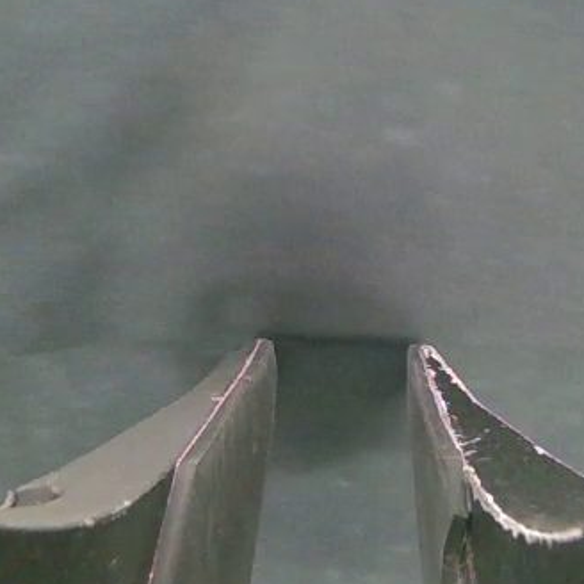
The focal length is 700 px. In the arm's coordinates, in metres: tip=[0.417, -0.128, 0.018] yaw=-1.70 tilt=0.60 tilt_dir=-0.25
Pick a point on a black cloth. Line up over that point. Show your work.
Black cloth: at (367, 130)
Going straight down, the gripper lands at: (338, 340)
Offset right in the image: about 0.007 m
Offset up in the image: about 0.047 m
Image right, in the arm's axes = (cos(yaw), sin(yaw)) = (cos(-1.70), sin(-1.70)) = (-0.129, -0.992)
Image up, in the arm's axes = (-sin(yaw), cos(yaw)) = (0.992, -0.129)
Move = offset right * image right + offset up * image up = 0.007 * (-0.129, -0.992) + 0.047 * (0.992, -0.129) = (0.046, -0.013) m
Target = tip + move = (0.417, -0.128) + (0.046, -0.013) = (0.463, -0.141) m
Length of the move = sqrt(0.046^2 + (-0.013)^2) = 0.048 m
Lined up already (within 0.02 m)? 0.048 >= 0.02, so no
